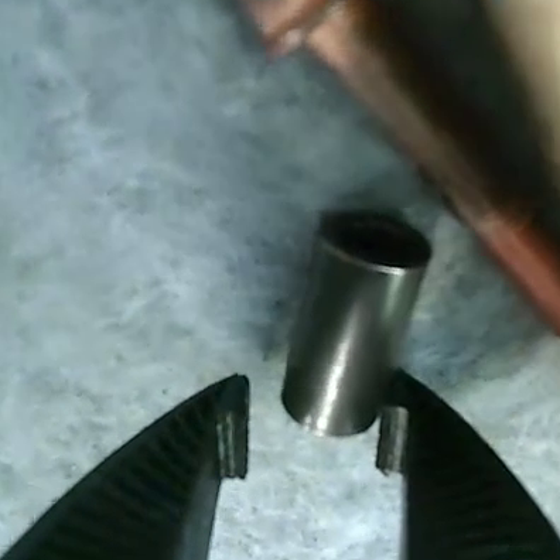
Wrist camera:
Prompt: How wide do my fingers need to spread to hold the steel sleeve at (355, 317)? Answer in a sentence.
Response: I'd estimate 16 millimeters.

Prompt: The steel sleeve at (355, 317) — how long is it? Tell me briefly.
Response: Roughly 37 millimeters.

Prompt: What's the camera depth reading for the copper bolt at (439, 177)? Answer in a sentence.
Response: The camera is 88 millimeters from the copper bolt at (439, 177).

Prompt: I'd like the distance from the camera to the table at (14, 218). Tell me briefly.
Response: Estimated at 110 millimeters.

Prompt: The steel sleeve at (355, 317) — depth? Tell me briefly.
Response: Estimated at 93 millimeters.

